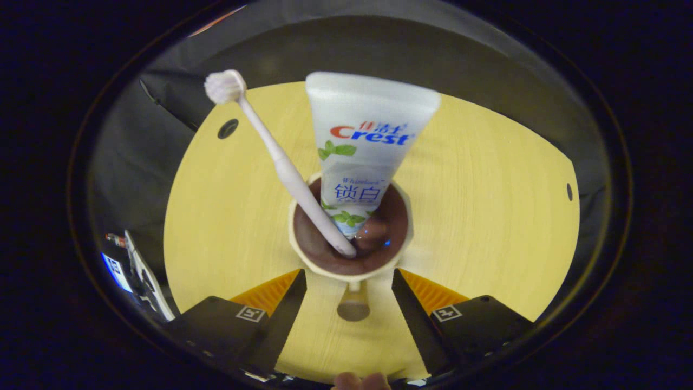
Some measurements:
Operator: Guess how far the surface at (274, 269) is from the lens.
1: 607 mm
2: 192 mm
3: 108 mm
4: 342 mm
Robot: 2
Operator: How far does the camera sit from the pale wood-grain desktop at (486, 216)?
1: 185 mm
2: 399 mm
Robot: 1
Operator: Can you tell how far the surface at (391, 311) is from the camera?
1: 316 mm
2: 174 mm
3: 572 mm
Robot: 2
